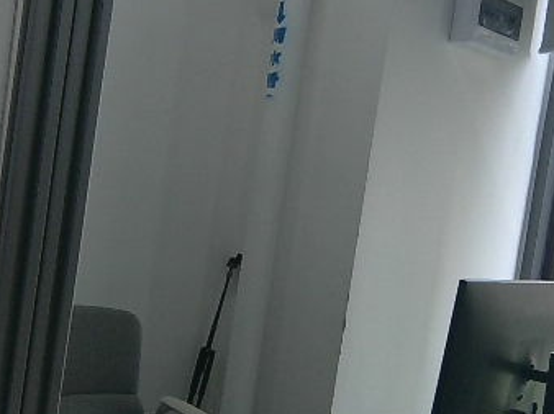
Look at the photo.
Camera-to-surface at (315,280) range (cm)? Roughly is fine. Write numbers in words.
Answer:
two hundred sixty-five centimetres
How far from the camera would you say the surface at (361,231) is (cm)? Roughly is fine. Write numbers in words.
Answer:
two hundred fifty-three centimetres
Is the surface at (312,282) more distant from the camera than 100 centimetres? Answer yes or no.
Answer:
yes
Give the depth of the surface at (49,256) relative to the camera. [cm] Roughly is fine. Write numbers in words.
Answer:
sixty centimetres
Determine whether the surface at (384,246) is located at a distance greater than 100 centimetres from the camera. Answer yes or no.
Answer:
yes
